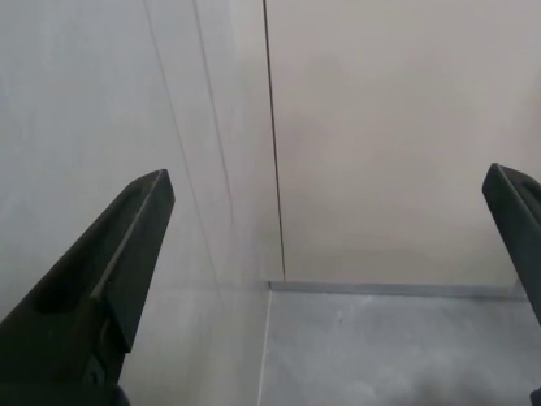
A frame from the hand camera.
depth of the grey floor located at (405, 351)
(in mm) 759 millimeters
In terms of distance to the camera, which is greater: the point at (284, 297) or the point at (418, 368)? The point at (284, 297)
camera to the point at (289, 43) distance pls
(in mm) 411 millimeters
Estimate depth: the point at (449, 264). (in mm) 616 millimeters
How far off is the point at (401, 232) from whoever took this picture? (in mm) 575 millimeters
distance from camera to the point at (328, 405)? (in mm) 700 millimeters
